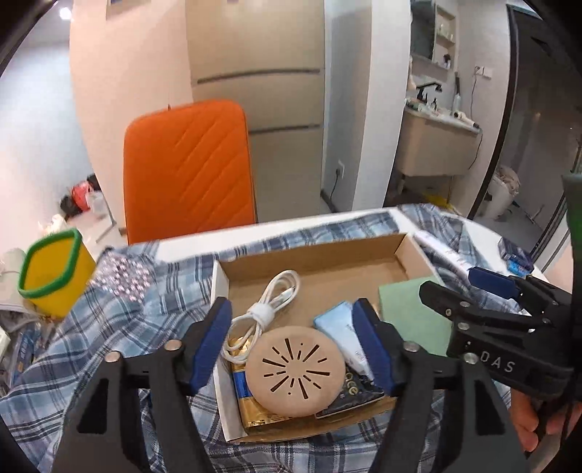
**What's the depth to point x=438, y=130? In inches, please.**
39.3 inches.

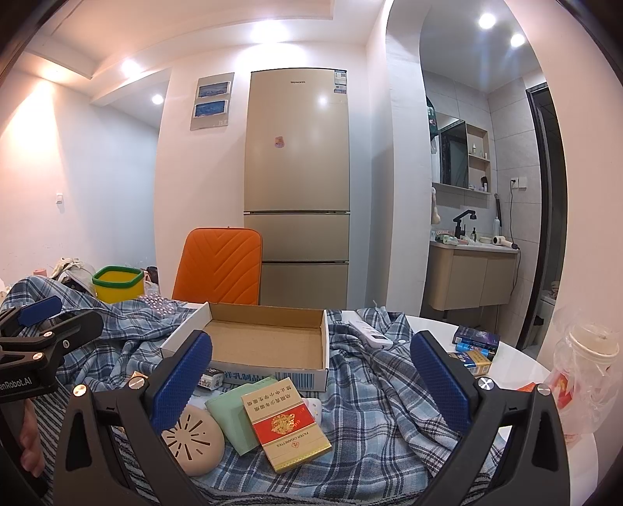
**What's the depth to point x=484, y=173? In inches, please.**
60.6 inches.

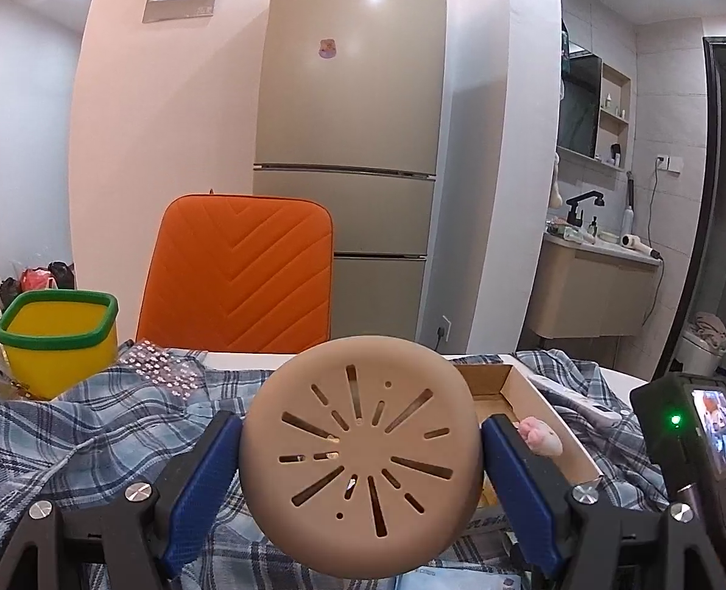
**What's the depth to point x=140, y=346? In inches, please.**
14.2 inches.

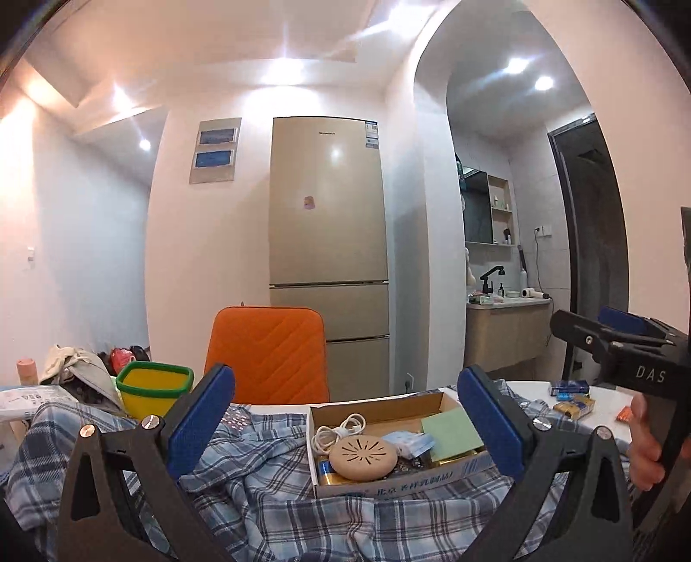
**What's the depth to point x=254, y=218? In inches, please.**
60.3 inches.

